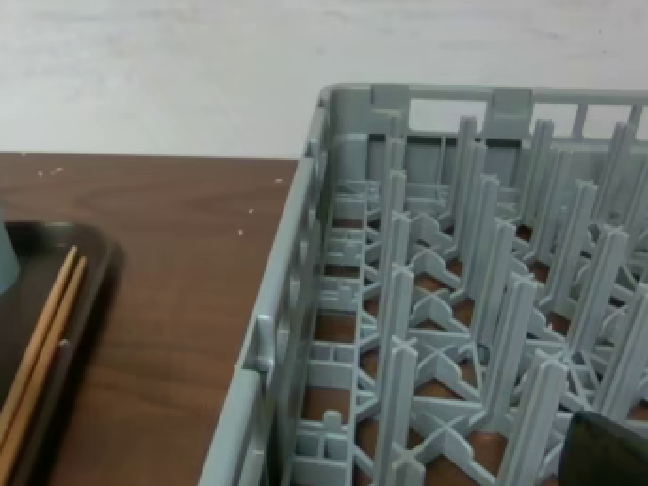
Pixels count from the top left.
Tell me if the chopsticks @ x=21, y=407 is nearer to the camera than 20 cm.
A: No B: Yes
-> A: No
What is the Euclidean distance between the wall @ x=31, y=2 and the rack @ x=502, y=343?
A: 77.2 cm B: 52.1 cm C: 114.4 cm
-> B: 52.1 cm
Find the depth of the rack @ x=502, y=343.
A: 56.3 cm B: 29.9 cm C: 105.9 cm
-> B: 29.9 cm
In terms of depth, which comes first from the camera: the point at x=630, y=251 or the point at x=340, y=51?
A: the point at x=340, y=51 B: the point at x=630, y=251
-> B: the point at x=630, y=251
